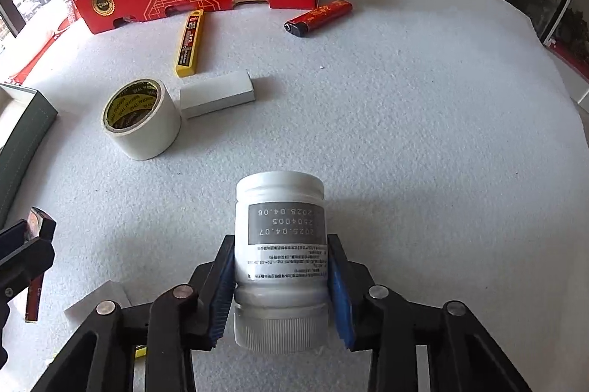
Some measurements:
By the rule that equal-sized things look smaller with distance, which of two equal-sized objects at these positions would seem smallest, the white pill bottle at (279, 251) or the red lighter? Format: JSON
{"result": "the red lighter"}
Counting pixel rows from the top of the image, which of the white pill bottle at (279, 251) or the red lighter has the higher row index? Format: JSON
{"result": "the white pill bottle"}
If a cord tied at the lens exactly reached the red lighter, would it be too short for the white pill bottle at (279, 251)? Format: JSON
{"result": "no"}
